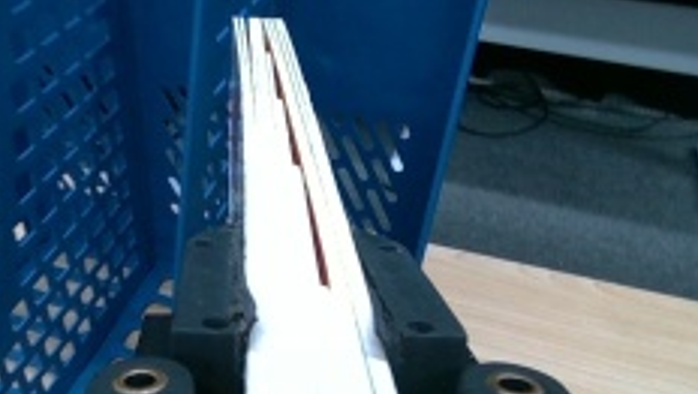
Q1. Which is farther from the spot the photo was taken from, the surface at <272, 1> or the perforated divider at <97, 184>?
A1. perforated divider at <97, 184>

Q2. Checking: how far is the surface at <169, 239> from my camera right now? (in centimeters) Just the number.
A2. 40.2

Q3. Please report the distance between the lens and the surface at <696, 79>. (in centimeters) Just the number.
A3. 192.5

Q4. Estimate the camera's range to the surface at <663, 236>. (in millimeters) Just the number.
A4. 1538

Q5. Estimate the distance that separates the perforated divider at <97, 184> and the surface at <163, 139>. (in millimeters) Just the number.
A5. 49

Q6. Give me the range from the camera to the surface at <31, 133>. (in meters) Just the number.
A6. 0.259

